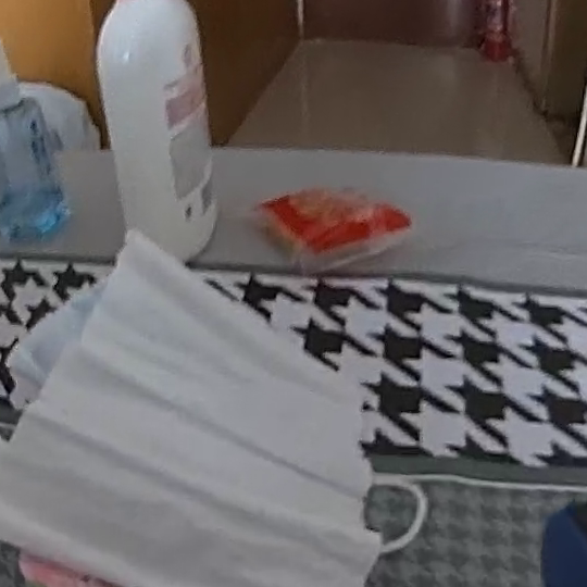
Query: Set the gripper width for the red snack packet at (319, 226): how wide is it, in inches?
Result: 2.5 inches
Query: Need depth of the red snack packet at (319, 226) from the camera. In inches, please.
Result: 13.7 inches
